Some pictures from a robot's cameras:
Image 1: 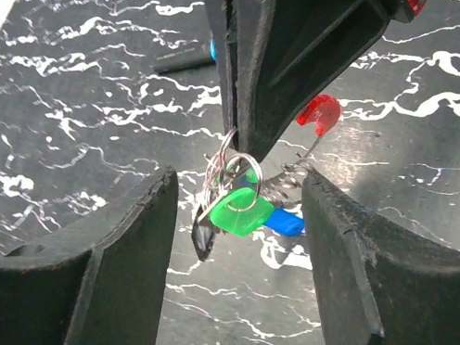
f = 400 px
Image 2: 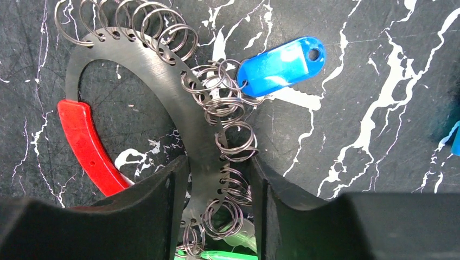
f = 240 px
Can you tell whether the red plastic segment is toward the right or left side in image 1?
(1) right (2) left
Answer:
1
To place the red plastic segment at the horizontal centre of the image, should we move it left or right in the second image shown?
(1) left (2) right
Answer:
2
